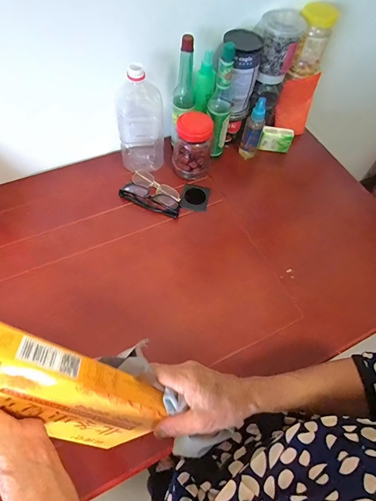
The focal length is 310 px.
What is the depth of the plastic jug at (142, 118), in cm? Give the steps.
Endpoints: (135, 63), (144, 171)
Real size ≈ 21.6 cm
Size in pixels = √((144 − 135)² + (171 − 63)²) = 108 px
Distance from the camera = focal length × real size / size in pixels = 310 × 21.6 / 108 = 62.0 cm
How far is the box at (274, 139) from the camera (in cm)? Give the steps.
Endpoints: (260, 137), (292, 142)
Real size ≈ 7.4 cm
Size in pixels = √((292 − 260)² + (142 − 137)²) = 32 px
Distance from the camera = focal length × real size / size in pixels = 310 × 7.4 / 32 = 71.7 cm
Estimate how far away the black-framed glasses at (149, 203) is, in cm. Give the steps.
Endpoints: (120, 188), (179, 212)
Real size ≈ 13.2 cm
Size in pixels = √((179 − 120)² + (212 − 188)²) = 64 px
Distance from the camera = focal length × real size / size in pixels = 310 × 13.2 / 64 = 63.9 cm
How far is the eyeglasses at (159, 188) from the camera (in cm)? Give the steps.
Endpoints: (132, 175), (180, 198)
Real size ≈ 11.4 cm
Size in pixels = √((180 − 132)² + (198 − 175)²) = 53 px
Distance from the camera = focal length × real size / size in pixels = 310 × 11.4 / 53 = 66.7 cm
